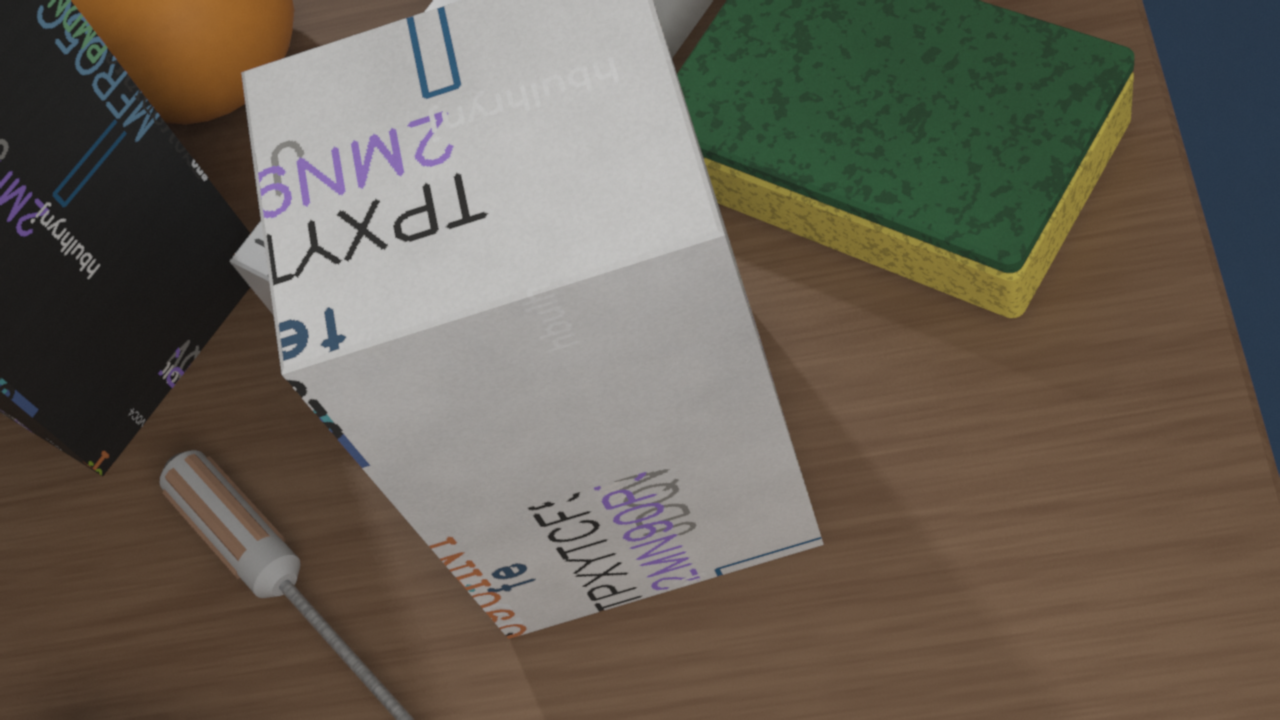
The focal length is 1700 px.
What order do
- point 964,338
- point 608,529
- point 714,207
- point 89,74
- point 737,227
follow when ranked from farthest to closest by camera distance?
point 737,227
point 964,338
point 89,74
point 608,529
point 714,207

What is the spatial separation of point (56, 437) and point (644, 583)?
0.484 ft

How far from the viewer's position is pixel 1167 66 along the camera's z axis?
1.21 meters

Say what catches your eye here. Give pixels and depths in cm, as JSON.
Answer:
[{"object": "sponge", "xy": [910, 132], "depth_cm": 39.1}]

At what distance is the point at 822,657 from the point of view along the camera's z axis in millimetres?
365

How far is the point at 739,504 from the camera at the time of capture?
1.144 ft

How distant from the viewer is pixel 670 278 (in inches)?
10.69

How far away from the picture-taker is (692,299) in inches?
10.96

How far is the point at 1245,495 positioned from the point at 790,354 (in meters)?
0.11

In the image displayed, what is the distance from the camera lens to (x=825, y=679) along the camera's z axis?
1.189 feet

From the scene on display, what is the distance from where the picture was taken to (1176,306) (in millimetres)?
386

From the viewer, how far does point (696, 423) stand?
31.5 cm

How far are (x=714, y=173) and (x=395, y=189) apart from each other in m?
0.14

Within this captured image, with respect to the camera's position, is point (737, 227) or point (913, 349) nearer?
point (913, 349)

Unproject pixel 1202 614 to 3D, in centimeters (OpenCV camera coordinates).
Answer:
(11.6, 5.3, 35.2)

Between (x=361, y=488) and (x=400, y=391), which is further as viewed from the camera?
(x=361, y=488)

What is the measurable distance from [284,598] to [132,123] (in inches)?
4.53

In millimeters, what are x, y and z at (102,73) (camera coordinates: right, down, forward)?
(-117, -63, 371)
